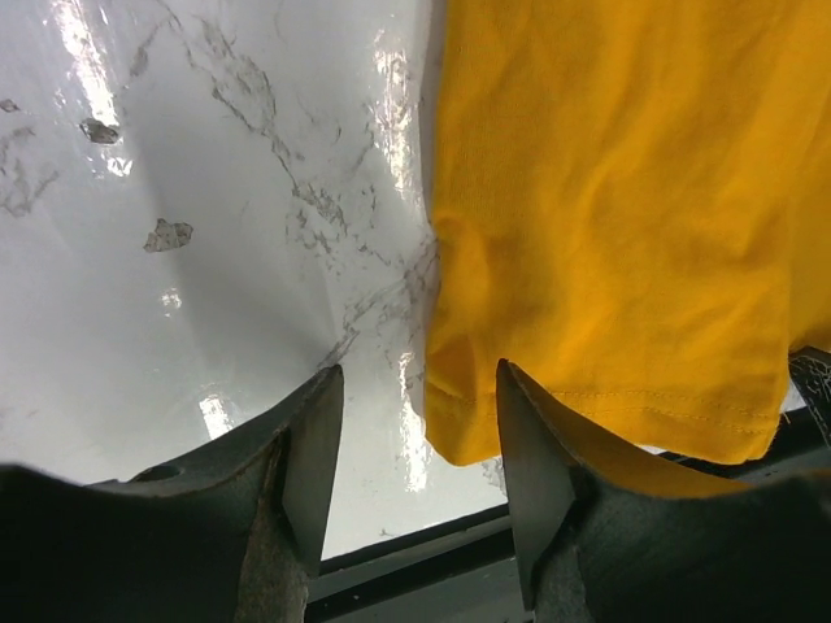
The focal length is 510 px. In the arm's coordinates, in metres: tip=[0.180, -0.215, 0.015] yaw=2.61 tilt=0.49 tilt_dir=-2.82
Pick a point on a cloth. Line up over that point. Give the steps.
Cloth: at (632, 188)
Going straight down, the gripper lands at: (407, 359)
Gap right in the picture ~ 0.059 m
Gap up in the picture ~ 0.052 m
Picture right, in the arm's axes = (cos(yaw), sin(yaw)) = (cos(2.61), sin(2.61)) = (-0.862, 0.507)
Picture up, in the arm's axes = (-sin(yaw), cos(yaw)) = (-0.507, -0.862)
Move = gap right * picture right + gap up * picture up = 0.059 * (-0.862, 0.507) + 0.052 * (-0.507, -0.862) = (-0.077, -0.015) m
Goal = tip + move = (0.180, -0.215) + (-0.077, -0.015) = (0.103, -0.230) m
Length of the move = sqrt((-0.077)**2 + (-0.015)**2) = 0.078 m
Lined up to begin with (within 0.02 m)? 0.078 >= 0.02, so no
